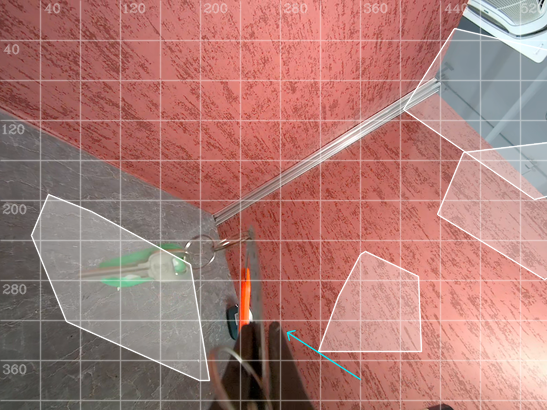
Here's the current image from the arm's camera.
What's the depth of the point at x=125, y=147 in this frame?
Approximately 53.1 centimetres
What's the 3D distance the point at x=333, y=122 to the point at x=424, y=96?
Approximately 36.1 centimetres
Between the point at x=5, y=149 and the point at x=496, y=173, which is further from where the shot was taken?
The point at x=496, y=173
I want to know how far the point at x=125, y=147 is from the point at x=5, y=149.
Approximately 21.2 centimetres
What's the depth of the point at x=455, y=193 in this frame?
Approximately 75.1 centimetres
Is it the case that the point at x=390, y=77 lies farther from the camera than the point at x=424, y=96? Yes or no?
No
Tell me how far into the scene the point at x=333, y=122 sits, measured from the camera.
Approximately 79.5 centimetres
